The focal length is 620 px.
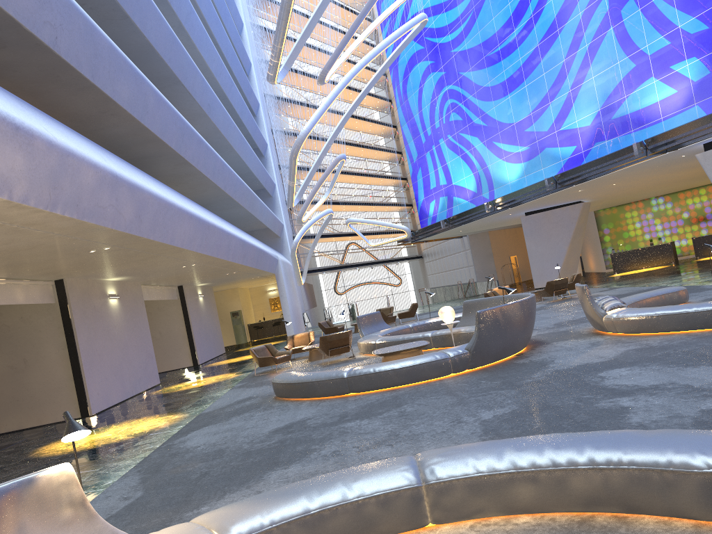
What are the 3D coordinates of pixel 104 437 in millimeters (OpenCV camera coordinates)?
(-4627, 2742, 11345)

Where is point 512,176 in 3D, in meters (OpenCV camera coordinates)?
(7.67, -5.43, 30.13)

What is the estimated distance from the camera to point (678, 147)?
65.2 feet

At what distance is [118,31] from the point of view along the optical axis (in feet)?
50.1

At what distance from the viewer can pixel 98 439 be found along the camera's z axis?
36.9 feet

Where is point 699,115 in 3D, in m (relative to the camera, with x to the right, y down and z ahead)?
(11.04, -5.54, 19.83)

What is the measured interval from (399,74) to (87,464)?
3555cm

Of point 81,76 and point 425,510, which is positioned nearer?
point 425,510

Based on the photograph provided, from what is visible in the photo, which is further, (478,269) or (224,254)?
(478,269)

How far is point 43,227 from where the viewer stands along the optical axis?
342 inches

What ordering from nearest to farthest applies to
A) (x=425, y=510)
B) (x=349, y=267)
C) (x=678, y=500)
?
(x=678, y=500) → (x=425, y=510) → (x=349, y=267)

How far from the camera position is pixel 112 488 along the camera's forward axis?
719 cm

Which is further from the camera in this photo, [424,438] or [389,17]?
[389,17]

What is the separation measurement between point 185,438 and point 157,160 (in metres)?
11.4

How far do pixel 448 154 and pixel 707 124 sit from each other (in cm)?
1880

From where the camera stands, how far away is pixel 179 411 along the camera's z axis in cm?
1272

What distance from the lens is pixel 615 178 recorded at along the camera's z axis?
25.1 metres

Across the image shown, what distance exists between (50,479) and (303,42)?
18082 millimetres

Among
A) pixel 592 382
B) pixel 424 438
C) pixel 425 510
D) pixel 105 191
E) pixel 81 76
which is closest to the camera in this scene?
pixel 425 510

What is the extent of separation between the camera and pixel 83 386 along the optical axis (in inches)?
592

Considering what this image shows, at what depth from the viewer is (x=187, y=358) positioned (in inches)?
1020

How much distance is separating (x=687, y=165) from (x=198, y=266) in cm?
1949

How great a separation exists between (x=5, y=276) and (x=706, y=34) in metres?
20.6
